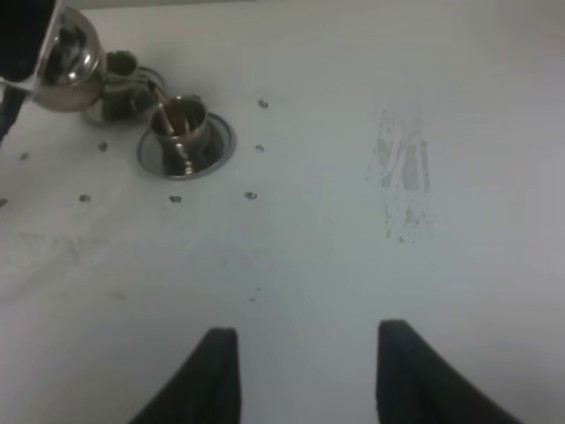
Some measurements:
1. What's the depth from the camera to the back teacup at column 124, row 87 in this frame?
562 mm
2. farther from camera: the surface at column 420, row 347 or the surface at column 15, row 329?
the surface at column 15, row 329
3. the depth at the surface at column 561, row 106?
522 mm
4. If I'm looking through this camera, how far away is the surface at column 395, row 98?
555 mm
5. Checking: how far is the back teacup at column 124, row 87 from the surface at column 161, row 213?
162 mm
